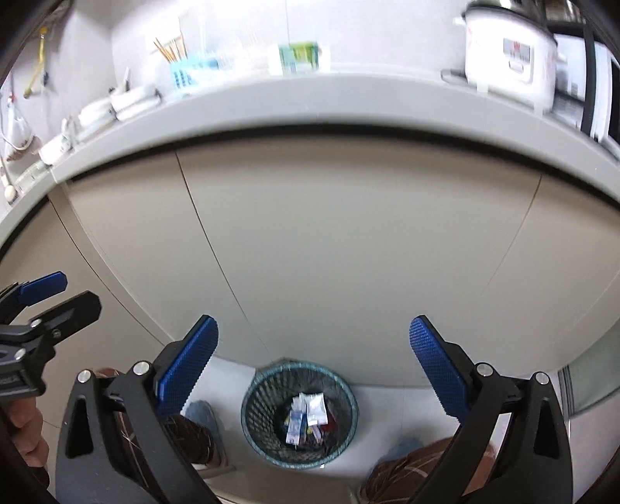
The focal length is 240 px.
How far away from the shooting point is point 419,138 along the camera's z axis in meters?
0.16

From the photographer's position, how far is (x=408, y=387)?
0.67 meters

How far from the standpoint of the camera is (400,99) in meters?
0.13

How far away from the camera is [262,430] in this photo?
1.577ft

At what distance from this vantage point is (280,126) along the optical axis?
0.18m

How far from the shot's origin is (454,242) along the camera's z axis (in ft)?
0.74

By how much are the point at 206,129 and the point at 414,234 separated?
225 mm

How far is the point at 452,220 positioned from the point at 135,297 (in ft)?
2.51

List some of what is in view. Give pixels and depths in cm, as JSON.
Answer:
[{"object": "green-and-white carton", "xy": [300, 58], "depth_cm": 29.3}]

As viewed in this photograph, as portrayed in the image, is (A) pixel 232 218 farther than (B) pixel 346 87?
Yes

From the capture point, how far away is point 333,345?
0.45 meters

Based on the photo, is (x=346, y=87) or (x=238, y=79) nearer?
(x=346, y=87)

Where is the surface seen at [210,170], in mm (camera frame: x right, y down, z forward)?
(-110, -86, 222)

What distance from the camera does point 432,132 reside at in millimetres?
156

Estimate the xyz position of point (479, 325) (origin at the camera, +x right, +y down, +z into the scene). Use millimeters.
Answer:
(281, 125, 327)

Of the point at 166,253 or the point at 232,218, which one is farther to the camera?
the point at 166,253

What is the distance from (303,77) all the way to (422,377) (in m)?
0.67

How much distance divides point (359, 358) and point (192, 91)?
863 millimetres
